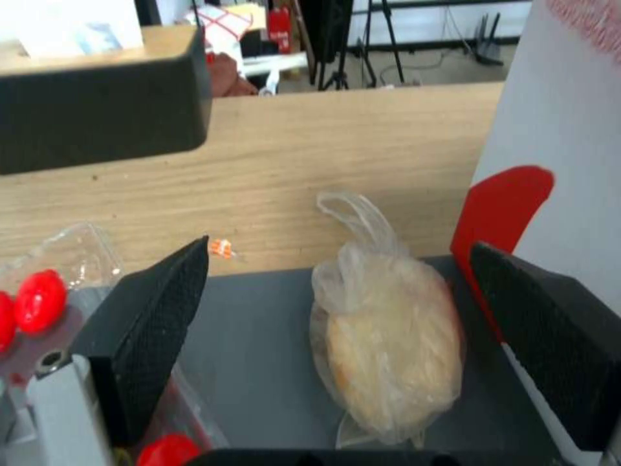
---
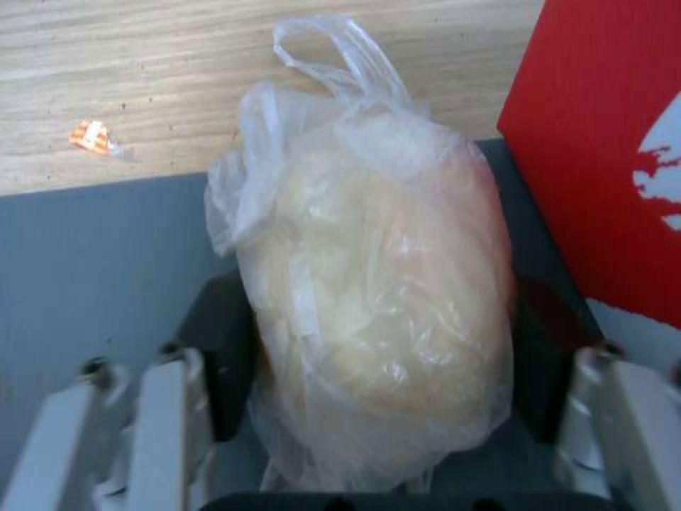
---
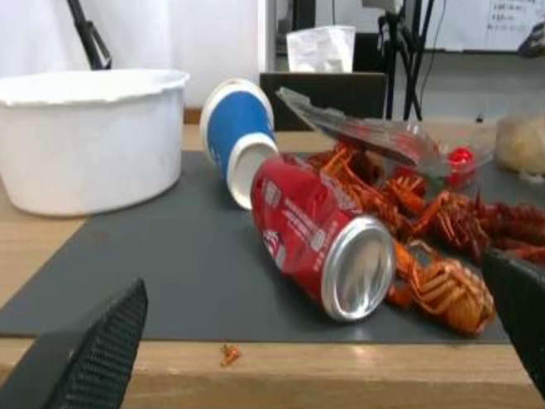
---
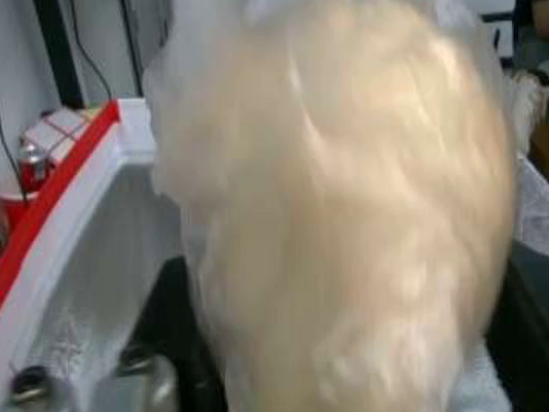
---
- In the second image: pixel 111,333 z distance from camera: 12 cm.
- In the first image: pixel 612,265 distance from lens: 11 cm.
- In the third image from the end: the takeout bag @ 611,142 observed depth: 9 cm.
